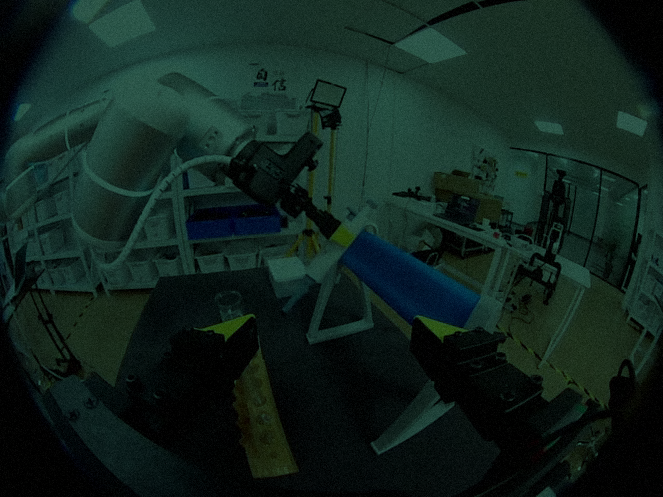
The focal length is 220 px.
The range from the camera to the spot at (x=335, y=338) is 0.47 metres.
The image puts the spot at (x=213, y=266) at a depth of 1.80 metres.
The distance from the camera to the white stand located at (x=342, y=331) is 0.47 metres.
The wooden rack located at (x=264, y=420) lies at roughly 0.20 metres from the camera.
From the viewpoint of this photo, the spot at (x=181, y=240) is 1.57 metres away.
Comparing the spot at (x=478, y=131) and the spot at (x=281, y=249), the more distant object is the spot at (x=478, y=131).
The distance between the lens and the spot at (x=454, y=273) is 2.10 metres.
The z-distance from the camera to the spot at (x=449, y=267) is 2.18 metres.
